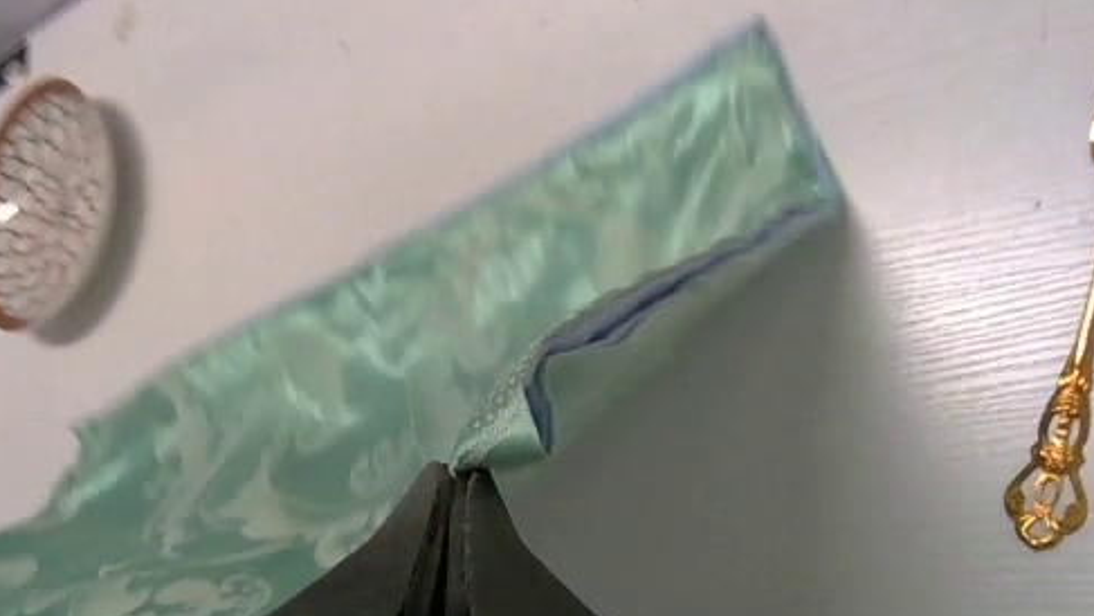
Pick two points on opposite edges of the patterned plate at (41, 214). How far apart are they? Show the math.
True span ≈ 20.2 cm
Edge pixels: (29, 327), (58, 80)
Span in the image = √((58 − 29)² + (327 − 80)²) = 249 px
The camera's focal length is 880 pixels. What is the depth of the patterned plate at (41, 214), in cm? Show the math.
Depth = focal length × true span / span in the image = 880 × 20.2 / 249 = 71.4 cm
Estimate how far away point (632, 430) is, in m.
0.416
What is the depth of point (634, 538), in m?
0.409
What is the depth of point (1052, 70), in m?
0.332
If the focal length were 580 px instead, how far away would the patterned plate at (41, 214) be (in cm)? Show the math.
Depth = focal length × true span / span in the image = 580 × 20.2 / 249 = 47.1 cm
